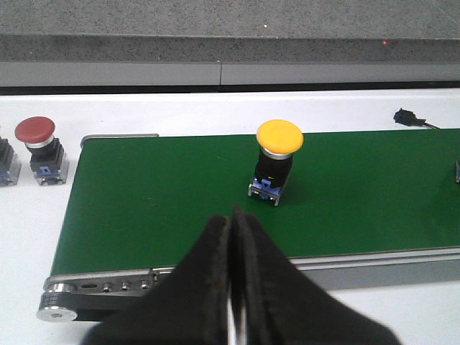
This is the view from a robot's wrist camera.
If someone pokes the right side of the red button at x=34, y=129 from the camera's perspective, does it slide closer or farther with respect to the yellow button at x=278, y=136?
farther

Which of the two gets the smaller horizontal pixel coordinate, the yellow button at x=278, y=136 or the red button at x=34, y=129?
the red button

